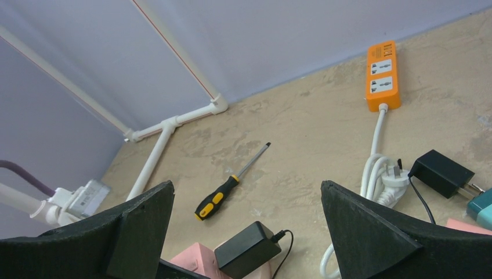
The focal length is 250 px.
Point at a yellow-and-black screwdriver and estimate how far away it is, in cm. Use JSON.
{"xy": [210, 203], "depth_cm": 45.0}
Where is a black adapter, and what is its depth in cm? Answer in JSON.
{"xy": [445, 175], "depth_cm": 27.7}
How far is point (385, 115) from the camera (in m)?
0.41
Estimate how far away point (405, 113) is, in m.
0.40
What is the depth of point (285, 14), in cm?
54.7
